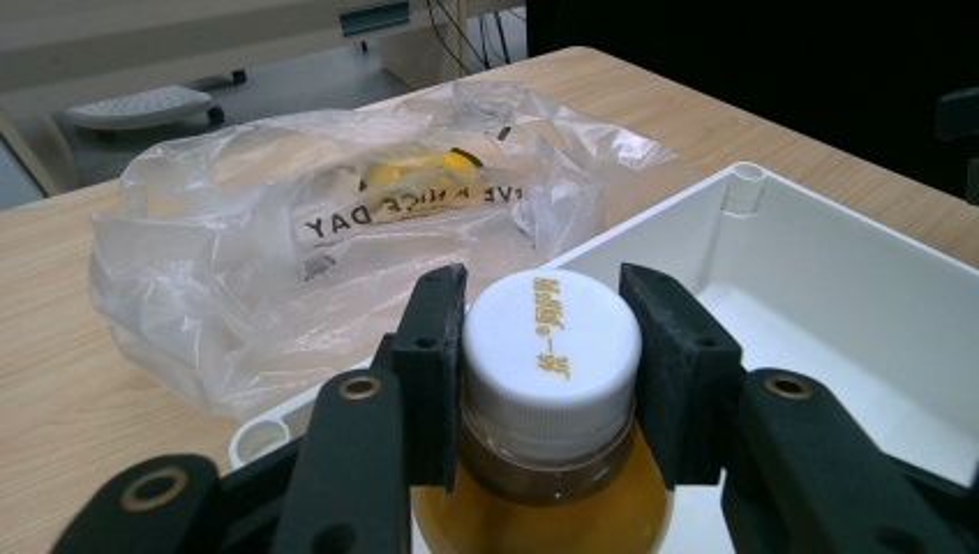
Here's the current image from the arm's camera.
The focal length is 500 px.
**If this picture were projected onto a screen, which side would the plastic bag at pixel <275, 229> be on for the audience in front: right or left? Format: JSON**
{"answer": "left"}

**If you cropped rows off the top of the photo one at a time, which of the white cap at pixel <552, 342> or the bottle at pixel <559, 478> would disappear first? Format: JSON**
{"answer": "the white cap"}

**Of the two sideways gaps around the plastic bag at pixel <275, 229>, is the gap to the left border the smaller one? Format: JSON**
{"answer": "yes"}

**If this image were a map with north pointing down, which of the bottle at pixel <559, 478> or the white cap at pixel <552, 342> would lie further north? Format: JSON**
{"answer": "the bottle"}

